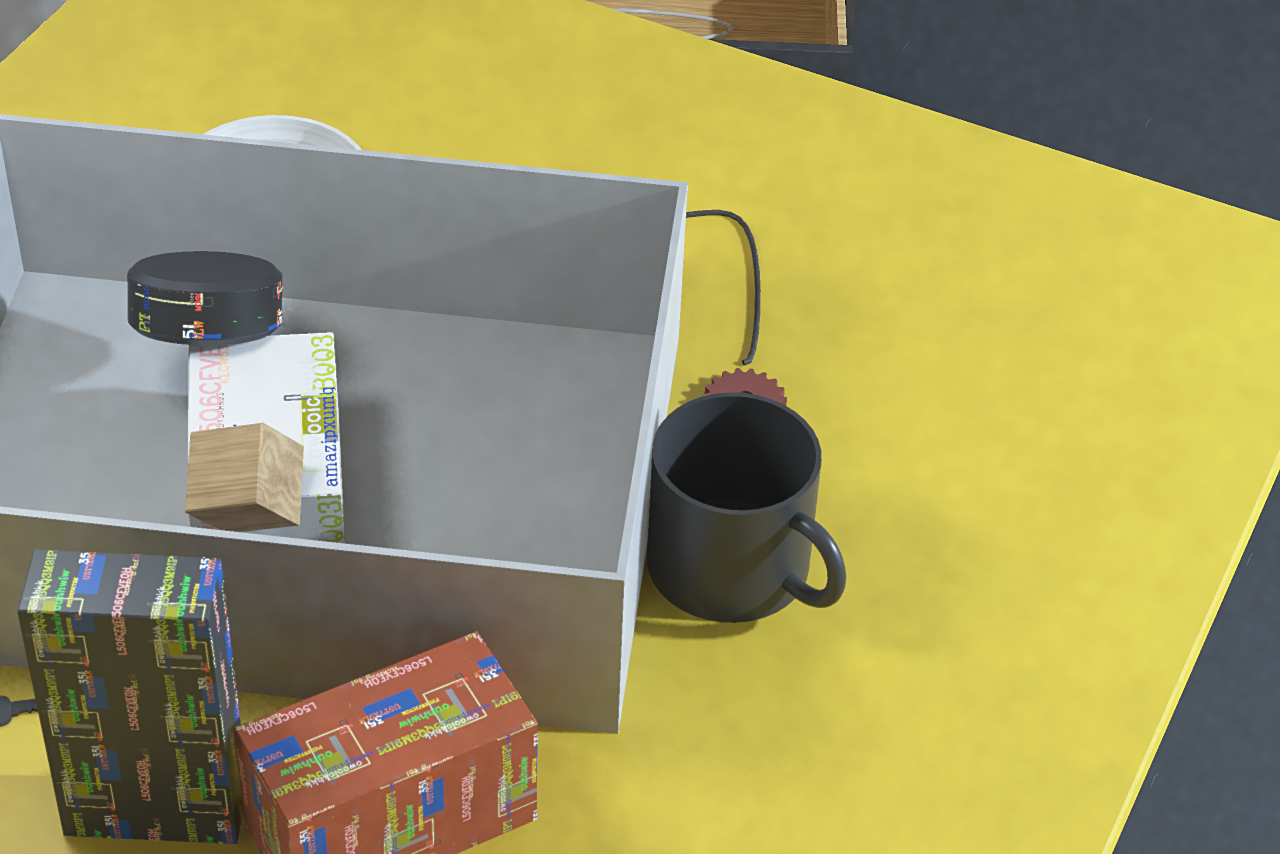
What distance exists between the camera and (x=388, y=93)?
174.2 cm

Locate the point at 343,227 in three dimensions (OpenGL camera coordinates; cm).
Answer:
(-17.2, 11.6, -155.2)

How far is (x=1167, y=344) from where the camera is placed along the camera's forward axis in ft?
5.243

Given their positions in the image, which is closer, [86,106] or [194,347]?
[194,347]

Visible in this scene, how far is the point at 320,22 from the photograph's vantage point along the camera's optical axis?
179.2 centimetres

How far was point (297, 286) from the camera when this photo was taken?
5.216 feet

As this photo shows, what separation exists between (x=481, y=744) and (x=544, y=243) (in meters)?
0.374

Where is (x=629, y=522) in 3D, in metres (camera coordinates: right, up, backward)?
(-0.005, -0.047, -1.321)

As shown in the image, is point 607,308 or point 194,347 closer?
point 194,347

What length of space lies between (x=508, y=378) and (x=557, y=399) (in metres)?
0.033

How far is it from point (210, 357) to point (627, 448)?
240 mm

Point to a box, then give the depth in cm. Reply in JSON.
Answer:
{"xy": [135, 694], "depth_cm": 124.1}

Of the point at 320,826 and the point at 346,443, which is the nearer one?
the point at 320,826

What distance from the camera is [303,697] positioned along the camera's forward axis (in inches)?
54.65

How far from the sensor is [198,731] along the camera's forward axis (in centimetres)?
125.9

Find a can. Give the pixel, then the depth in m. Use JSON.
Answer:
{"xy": [204, 298], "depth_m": 1.446}

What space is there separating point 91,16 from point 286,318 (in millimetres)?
332

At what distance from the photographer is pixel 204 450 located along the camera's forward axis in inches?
54.00

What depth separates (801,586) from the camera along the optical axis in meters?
1.421
